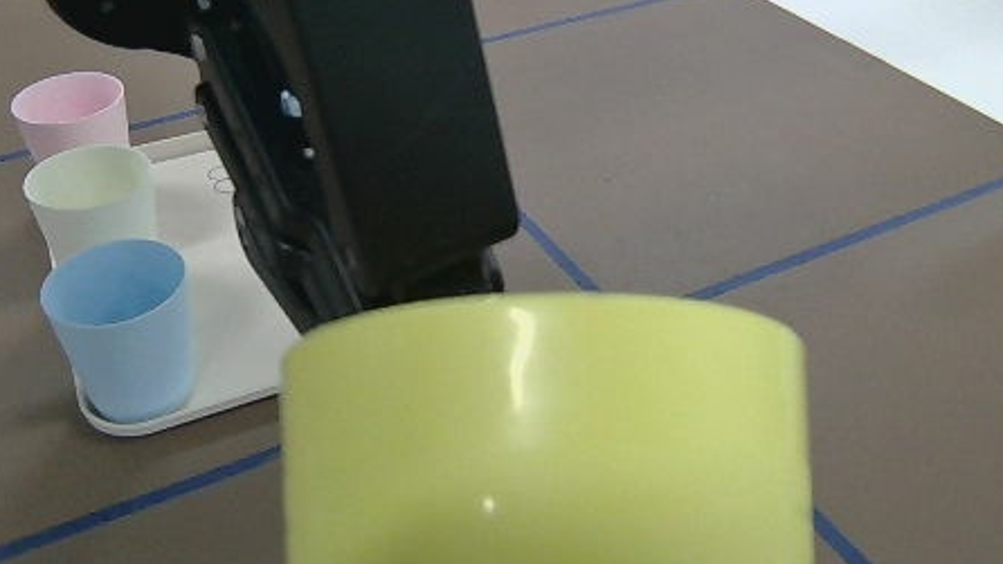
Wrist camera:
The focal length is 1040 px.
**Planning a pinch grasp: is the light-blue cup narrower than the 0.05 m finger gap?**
No.

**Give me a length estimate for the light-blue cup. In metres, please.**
0.104

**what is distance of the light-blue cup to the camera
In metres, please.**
0.601

